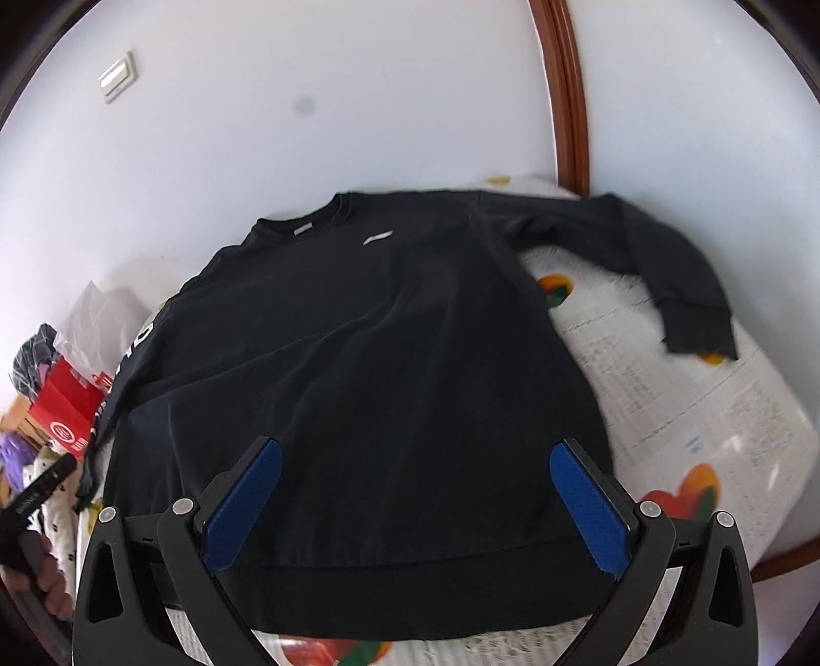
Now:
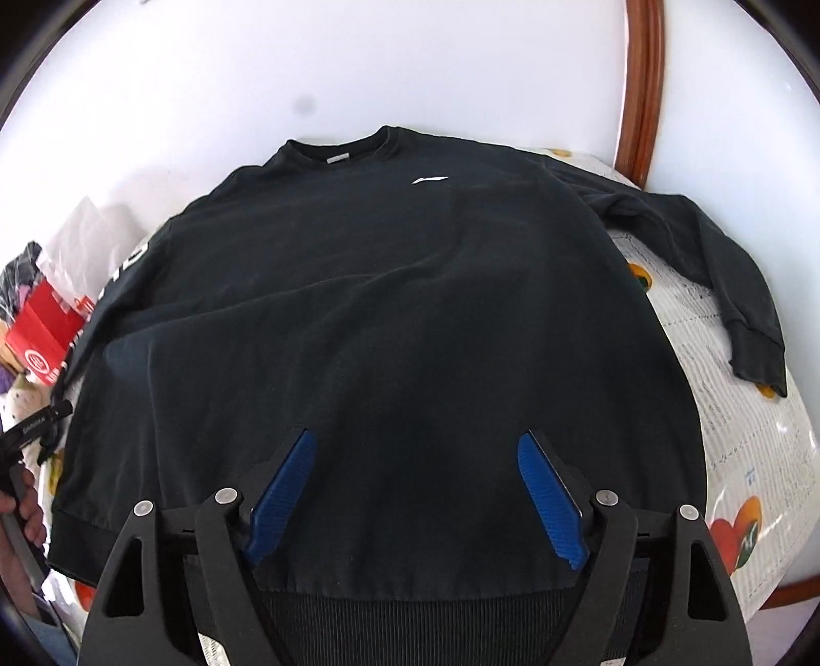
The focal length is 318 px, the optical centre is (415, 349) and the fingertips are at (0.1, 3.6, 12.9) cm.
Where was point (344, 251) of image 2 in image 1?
[307, 316]
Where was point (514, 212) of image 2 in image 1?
[439, 257]
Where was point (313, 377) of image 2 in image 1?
[285, 415]
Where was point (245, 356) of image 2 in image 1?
[238, 406]
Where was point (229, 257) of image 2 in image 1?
[221, 331]
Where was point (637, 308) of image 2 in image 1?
[536, 322]
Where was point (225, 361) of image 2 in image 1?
[224, 411]
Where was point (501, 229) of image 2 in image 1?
[426, 276]
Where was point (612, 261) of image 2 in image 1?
[519, 283]
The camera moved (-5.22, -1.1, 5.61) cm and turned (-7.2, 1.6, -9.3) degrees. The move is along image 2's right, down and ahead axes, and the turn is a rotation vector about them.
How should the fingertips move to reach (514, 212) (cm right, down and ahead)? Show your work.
In image 1: (439, 257)
Lens distortion: too large to triangulate
Estimated depth: about 26.5 cm
Right of the camera: about 9.2 cm
Down from the camera: about -12.7 cm
Offset = (right, down, depth) - fingertips = (9.2, -12.7, 26.5) - (0.1, 3.6, 12.9) = (9.1, -16.3, 13.6) cm
If I closed now, would that point be between the fingertips? no
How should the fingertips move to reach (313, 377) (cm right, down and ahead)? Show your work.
In image 1: (285, 415)
Lens distortion: too large to triangulate
Estimated depth: about 16.7 cm
Right of the camera: about -5.6 cm
Down from the camera: about 1.6 cm
Offset = (right, down, depth) - fingertips = (-5.6, 1.6, 16.7) - (0.1, 3.6, 12.9) = (-5.7, -2.0, 3.8) cm
If I closed now, would that point be between the fingertips? no
